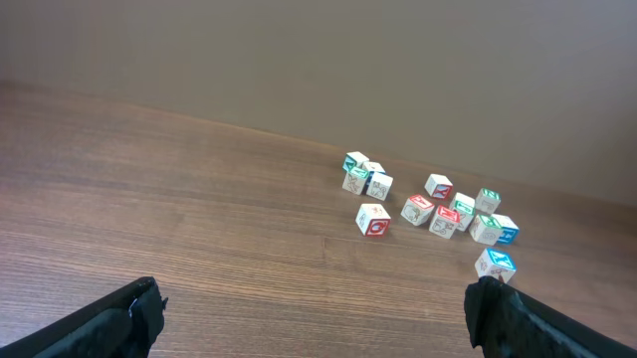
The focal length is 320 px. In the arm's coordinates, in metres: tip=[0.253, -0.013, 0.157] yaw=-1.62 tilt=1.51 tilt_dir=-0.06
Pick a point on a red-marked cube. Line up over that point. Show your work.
Red-marked cube: pixel (373, 218)
Spot straight below the gripper: below the picture
Offset right in the picture ≈ 0.107 m
Offset up in the picture ≈ 0.264 m
Picture right, in the arm's axes = (cos(yaw), sin(yaw)) = (cos(-1.62), sin(-1.62)) = (-0.049, -0.999)
Picture up, in the arm's axes = (-sin(yaw), cos(yaw)) = (0.999, -0.049)
Move = offset right · picture right + offset up · picture up = 0.107 · (-0.049, -0.999) + 0.264 · (0.999, -0.049) = (0.258, -0.120) m
Goal = tip + move = (0.253, -0.013) + (0.258, -0.120) = (0.511, -0.133) m
Length of the move = √(0.258² + (-0.120)²) = 0.285 m
Lined up already (within 0.02 m)? 0.285 ≥ 0.02, so no
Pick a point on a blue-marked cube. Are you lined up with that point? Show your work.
Blue-marked cube: pixel (494, 264)
Spot straight below the gripper: below the picture
Offset right in the picture ≈ 0.251 m
Offset up in the picture ≈ 0.217 m
Picture right, in the arm's axes = (cos(yaw), sin(yaw)) = (cos(-1.62), sin(-1.62)) = (-0.049, -0.999)
Picture up, in the arm's axes = (-sin(yaw), cos(yaw)) = (0.999, -0.049)
Move = offset right · picture right + offset up · picture up = 0.251 · (-0.049, -0.999) + 0.217 · (0.999, -0.049) = (0.204, -0.261) m
Goal = tip + move = (0.253, -0.013) + (0.204, -0.261) = (0.457, -0.274) m
Length of the move = √(0.204² + (-0.261)²) = 0.331 m
Lined up (within 0.02 m)? 0.331 ≥ 0.02, so no
